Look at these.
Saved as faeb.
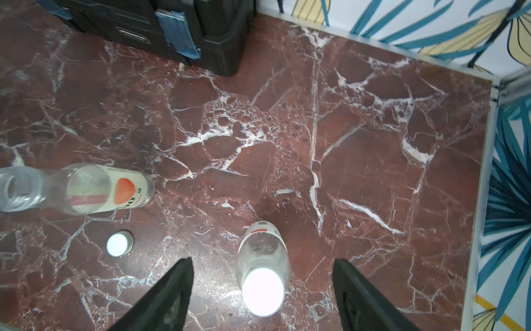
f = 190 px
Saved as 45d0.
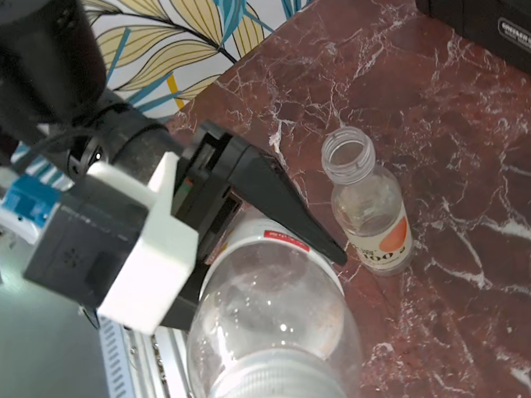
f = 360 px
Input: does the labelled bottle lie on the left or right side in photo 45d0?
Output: right
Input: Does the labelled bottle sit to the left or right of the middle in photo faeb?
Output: left
